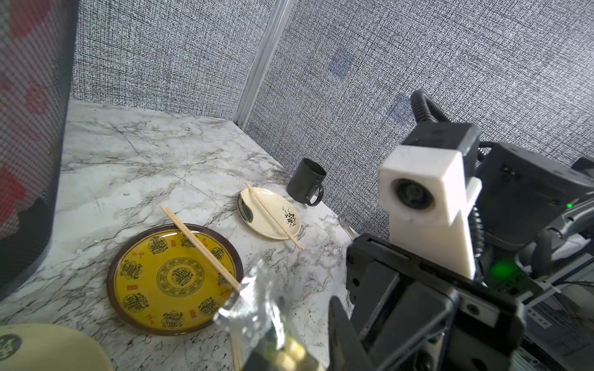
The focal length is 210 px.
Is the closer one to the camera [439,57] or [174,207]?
[174,207]

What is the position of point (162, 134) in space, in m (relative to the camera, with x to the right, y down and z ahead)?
(-0.328, -0.119, 0.480)

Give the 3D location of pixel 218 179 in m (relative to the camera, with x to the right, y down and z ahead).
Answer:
(-0.190, -0.019, 0.463)

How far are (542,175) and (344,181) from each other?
56.3 centimetres

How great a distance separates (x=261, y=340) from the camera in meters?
0.066

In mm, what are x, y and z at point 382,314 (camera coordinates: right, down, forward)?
(41, 62, 109)

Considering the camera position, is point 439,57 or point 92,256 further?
point 439,57

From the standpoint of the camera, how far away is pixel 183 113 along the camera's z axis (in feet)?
2.093

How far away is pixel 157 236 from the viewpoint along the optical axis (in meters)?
0.282

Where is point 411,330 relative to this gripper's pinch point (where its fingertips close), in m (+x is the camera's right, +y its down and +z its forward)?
(0.052, 0.013, 0.004)

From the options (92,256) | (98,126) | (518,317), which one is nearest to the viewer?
(518,317)

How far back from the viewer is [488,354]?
0.108 m

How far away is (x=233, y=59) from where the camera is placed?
0.676m

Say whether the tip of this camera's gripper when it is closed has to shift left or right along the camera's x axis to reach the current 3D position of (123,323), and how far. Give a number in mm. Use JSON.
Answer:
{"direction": "left", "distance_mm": 183}

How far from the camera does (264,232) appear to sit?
0.404m

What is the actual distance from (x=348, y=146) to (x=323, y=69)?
0.801 feet

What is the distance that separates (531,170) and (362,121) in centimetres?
54.1

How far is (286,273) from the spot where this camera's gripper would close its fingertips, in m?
0.287

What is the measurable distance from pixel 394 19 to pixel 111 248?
2.475 feet

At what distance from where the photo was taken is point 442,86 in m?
0.536

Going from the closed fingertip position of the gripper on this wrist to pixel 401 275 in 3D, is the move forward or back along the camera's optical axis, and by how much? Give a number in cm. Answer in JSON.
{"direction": "forward", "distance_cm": 2.5}

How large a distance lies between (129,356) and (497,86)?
0.784 m

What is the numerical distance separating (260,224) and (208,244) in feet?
0.390

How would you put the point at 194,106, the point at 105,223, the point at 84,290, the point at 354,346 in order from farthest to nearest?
the point at 194,106
the point at 105,223
the point at 84,290
the point at 354,346

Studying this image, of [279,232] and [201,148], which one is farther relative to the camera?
[201,148]

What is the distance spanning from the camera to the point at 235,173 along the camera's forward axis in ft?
1.706

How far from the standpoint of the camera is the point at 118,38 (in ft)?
1.460
